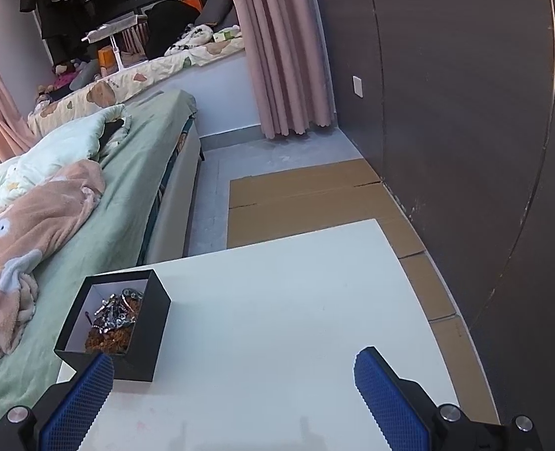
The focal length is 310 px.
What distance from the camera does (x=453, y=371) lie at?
62.4 centimetres

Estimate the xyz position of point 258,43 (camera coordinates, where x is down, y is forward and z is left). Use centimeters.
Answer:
(-95.0, 138.4, 6.5)

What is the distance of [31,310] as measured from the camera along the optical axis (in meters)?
0.376

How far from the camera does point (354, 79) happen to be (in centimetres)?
131.0

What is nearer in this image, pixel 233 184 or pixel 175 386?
pixel 175 386

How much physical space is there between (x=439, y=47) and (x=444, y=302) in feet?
2.292

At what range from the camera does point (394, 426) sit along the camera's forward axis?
0.071 meters

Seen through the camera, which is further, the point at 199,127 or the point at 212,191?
the point at 199,127

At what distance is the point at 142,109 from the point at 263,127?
2.270 ft

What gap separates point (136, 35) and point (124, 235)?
2183mm

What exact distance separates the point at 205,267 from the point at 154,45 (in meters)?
1.839

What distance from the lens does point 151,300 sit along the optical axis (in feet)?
1.036

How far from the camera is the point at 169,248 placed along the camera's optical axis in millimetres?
838

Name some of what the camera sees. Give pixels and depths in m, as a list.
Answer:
- box (119, 322): 0.311 m

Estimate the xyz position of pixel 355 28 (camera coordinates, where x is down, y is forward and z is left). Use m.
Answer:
(-0.844, 1.079, -0.359)

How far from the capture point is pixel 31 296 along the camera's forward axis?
38.8 cm

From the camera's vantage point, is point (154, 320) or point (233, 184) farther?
point (233, 184)

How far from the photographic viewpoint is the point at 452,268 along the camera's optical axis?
2.629 ft
